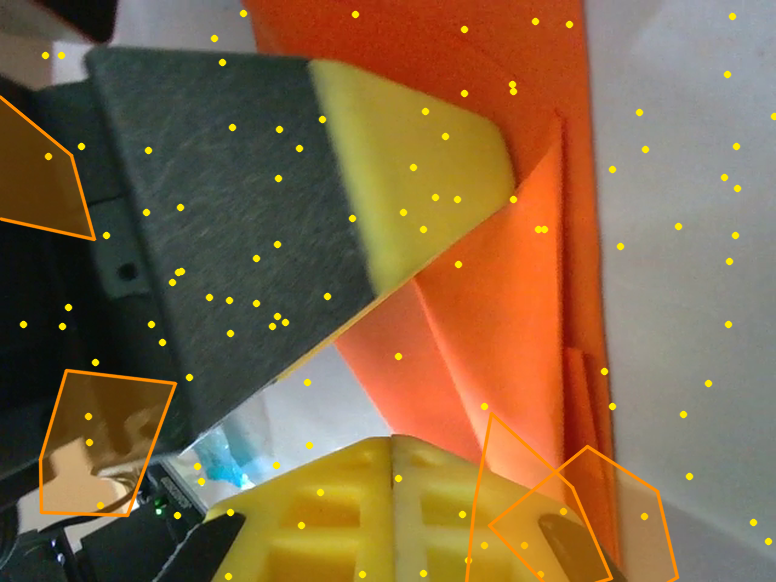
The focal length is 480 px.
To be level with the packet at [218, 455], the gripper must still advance 12 cm.
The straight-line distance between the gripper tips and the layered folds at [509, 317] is 4 cm.
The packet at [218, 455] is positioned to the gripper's left.
